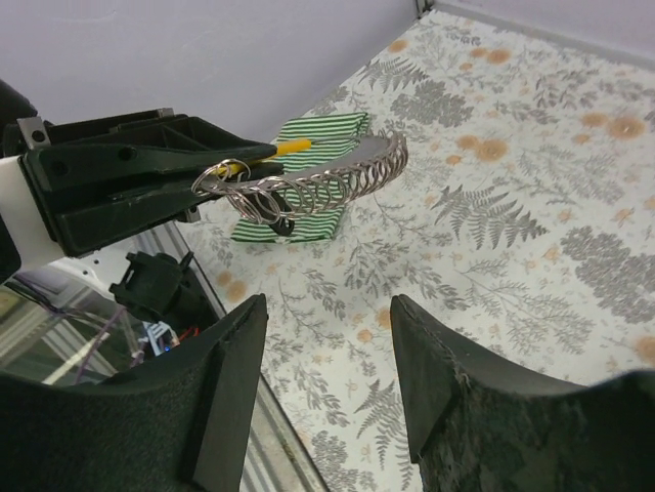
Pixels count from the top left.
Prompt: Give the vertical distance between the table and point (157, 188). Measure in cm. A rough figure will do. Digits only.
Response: 36

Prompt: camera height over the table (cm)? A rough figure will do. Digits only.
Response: 48

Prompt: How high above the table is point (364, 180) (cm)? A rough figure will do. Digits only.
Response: 34

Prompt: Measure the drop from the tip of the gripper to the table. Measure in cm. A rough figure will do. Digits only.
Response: 36

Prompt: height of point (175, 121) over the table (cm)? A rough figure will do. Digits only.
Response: 36

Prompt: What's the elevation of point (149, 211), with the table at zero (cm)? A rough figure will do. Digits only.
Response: 35

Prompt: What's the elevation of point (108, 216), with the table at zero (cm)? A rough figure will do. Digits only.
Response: 37

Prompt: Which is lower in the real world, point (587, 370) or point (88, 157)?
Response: point (587, 370)

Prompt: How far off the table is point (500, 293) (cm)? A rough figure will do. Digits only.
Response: 0

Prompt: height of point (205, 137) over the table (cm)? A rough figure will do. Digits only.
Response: 35

